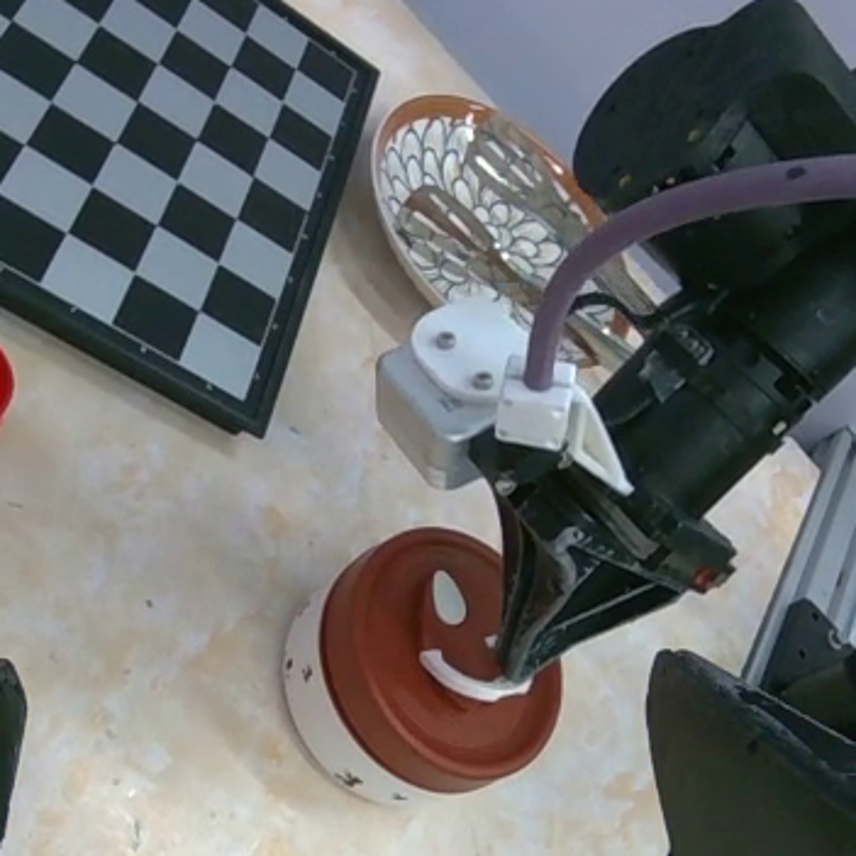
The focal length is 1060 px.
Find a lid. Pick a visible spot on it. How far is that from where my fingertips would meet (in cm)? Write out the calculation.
Where the fingertips would meet: at (341, 678), depth ≈ 14.9 cm
Lid: at (449, 742), depth ≈ 43.5 cm
Forward = object depth - fingertip depth = 43.5 - 14.9 = 28.6 cm
Right of the fingertips ≈ 4.5 cm
Down from the fingertips ≈ 6.4 cm
Distance = sqrt(forward^2 + right^2 + down^2) = sqrt(28.6^2 + 4.5^2 + 6.4^2) = 29.7 cm
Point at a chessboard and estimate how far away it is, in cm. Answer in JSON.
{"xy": [76, 120], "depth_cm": 52.3}
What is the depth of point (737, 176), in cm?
25.8
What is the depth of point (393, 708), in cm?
42.6
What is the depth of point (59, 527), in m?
0.452
